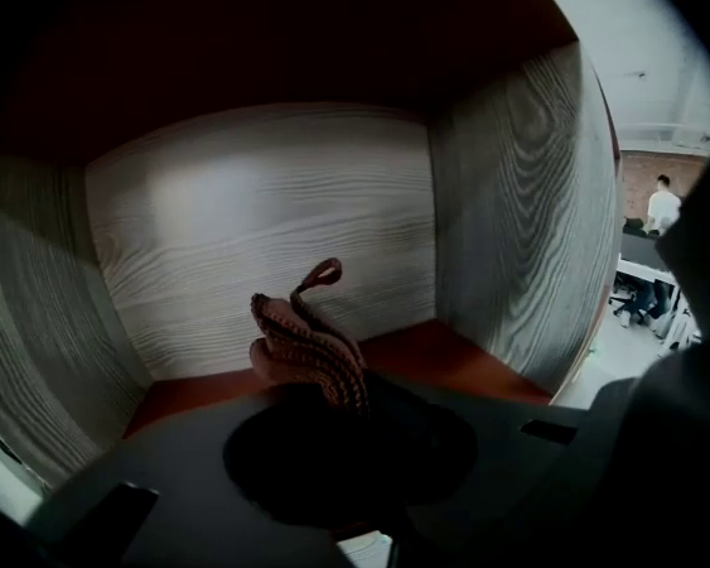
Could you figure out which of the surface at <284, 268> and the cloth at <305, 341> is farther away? surface at <284, 268>
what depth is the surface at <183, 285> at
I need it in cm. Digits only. 11.0
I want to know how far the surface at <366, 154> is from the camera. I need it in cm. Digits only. 12.9
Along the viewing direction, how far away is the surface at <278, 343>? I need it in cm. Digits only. 8.7
